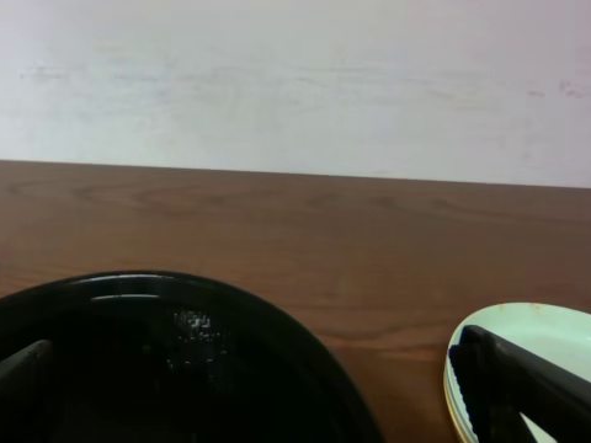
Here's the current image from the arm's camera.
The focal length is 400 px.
Operator: Would a 300 millimetres advance of the TCP along its approach vector fall short of the plate at <582, 342>?
Robot: no
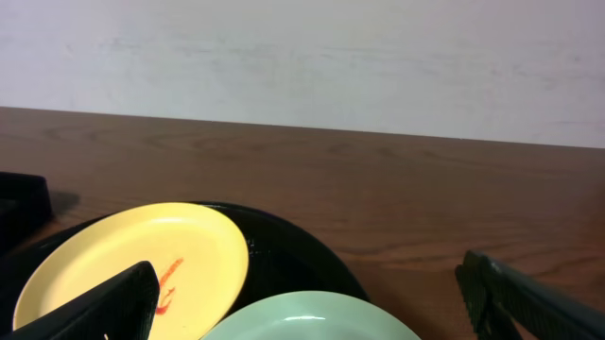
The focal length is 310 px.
Operator: Would a 40 millimetres advance of the TCP along its approach vector fall short of the pale mint-white plate at <299, 315>?
Robot: yes
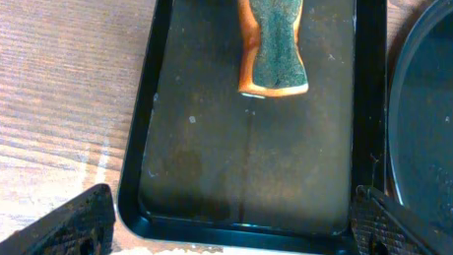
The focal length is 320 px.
Operator: Would a 400 millimetres advance of the TCP along its approach vector fall short of the sponge at <274, 78>?
Robot: no
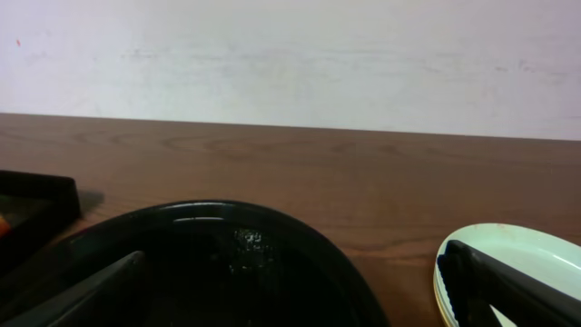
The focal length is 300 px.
Operator: Would a 390 millimetres advance of the TCP along its approach vector fall short of the plate at <536, 252>?
Robot: no
